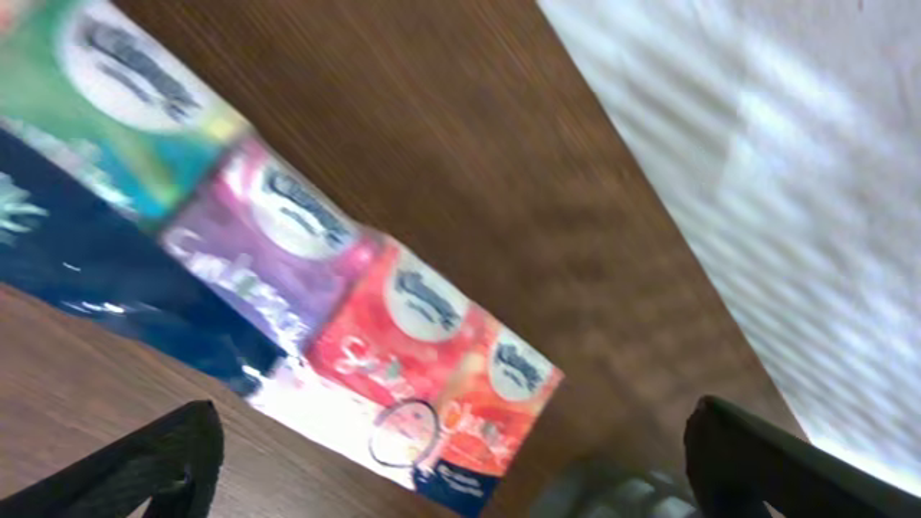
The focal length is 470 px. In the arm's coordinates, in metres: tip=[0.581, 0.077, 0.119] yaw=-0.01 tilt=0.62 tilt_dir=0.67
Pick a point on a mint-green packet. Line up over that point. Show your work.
Mint-green packet: pixel (107, 105)
Going straight down, the gripper lands at: (356, 345)
Gap right in the image ~ -0.066 m
Gap up in the image ~ 0.070 m
Image right, in the arm's axes = (cos(yaw), sin(yaw)) = (cos(-0.01), sin(-0.01)) = (1.000, -0.010)
Image up, in the arm's axes = (-sin(yaw), cos(yaw)) = (0.010, 1.000)
Move = gap right * image right + gap up * image up = -0.066 * (1.000, -0.010) + 0.070 * (0.010, 1.000) = (-0.065, 0.071) m
Target = tip + move = (0.581, 0.077) + (-0.065, 0.071) = (0.516, 0.148) m
Length of the move = sqrt((-0.065)**2 + 0.071**2) = 0.096 m
Already lined up (within 0.02 m)? 0.096 >= 0.02, so no
